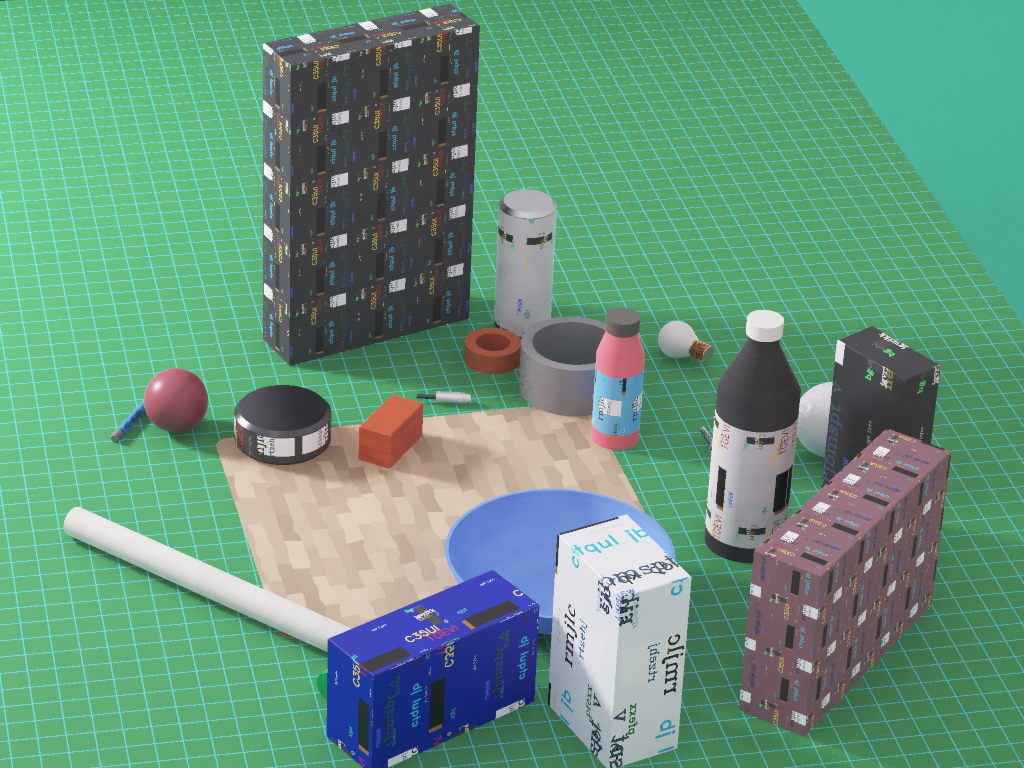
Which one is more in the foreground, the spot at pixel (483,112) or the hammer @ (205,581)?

the hammer @ (205,581)

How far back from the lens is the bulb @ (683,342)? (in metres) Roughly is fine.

approx. 2.9m

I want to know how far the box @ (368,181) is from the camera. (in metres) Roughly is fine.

approx. 2.9m

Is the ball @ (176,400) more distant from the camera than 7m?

no

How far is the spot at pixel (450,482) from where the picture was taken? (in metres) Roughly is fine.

approx. 2.8m

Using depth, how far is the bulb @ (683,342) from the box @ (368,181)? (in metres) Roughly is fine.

approx. 0.3m

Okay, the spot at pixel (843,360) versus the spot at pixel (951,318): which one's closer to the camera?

the spot at pixel (843,360)

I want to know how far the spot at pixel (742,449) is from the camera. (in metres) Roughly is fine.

approx. 2.6m

